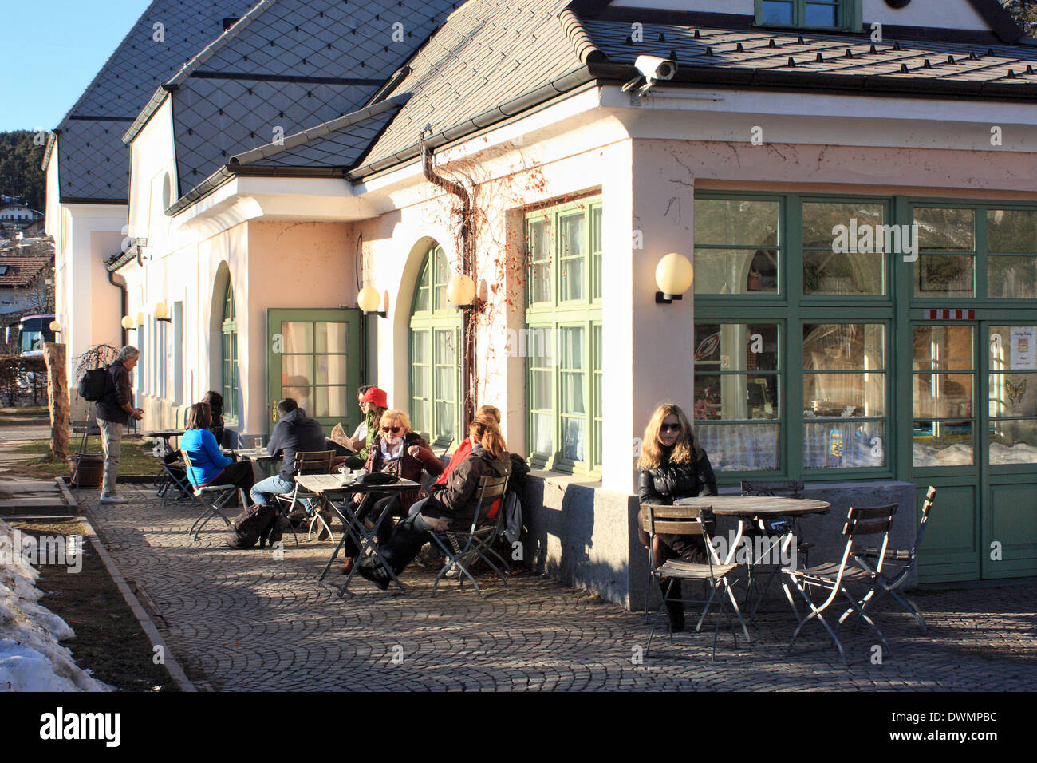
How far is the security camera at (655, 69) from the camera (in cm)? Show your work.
Opposite edges: (634, 64), (676, 70)
True size ~ 27.1 cm
Apparent size = sqrt((676 - 634)**2 + (70 - 64)**2) = 42 px
Focal length ~ 1150 px
Depth = focal length * true size / apparent size = 1150 * 27.1 / 42 = 742.0 cm
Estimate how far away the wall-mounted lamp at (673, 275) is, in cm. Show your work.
Opposite edges: (672, 253), (671, 303)
True size ~ 34.7 cm
Apparent size = sqrt((672 - 671)**2 + (303 - 253)**2) = 50 px
Depth = focal length * true size / apparent size = 1150 * 34.7 / 50 = 798.1 cm
